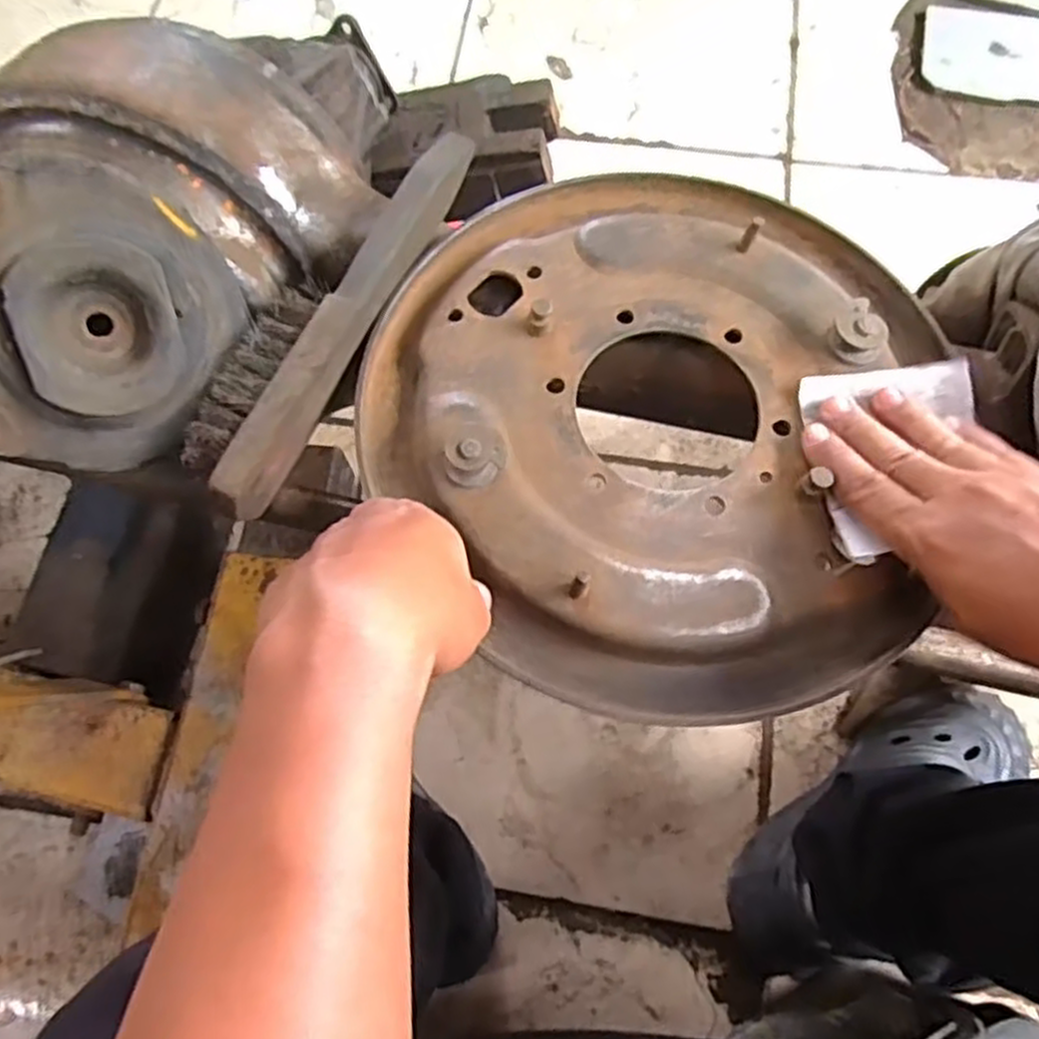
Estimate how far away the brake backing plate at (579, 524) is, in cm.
39.8
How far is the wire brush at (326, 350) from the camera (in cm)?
41.1
